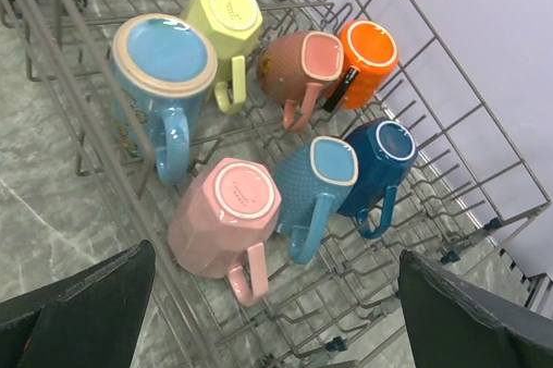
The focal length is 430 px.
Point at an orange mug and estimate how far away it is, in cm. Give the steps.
Pixel: (370, 46)
Opposite edges: (355, 107), (375, 23)
Span in the image = sqrt((375 - 355)^2 + (107 - 23)^2) = 86 px
Physical span ≈ 11.0 cm
Distance = focal length * physical span / span in the image = 430 * 11.0 / 86 = 55.0 cm
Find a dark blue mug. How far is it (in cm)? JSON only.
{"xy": [382, 143], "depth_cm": 43.1}
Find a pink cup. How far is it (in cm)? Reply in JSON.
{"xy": [226, 213], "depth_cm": 31.7}
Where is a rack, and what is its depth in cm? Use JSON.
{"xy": [266, 362], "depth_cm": 43.6}
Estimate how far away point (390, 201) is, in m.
0.458
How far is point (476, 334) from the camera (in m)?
0.088
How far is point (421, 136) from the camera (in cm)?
72.2
